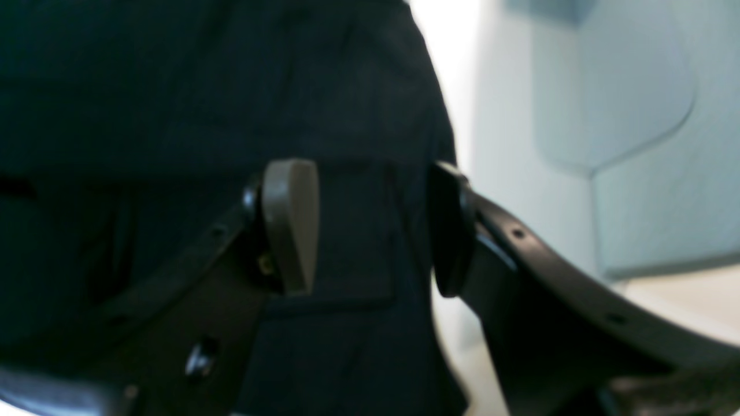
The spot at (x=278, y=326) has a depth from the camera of 8.6 in.
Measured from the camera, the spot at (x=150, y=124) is 9.7 in away.
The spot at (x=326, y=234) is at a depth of 9.7 in.
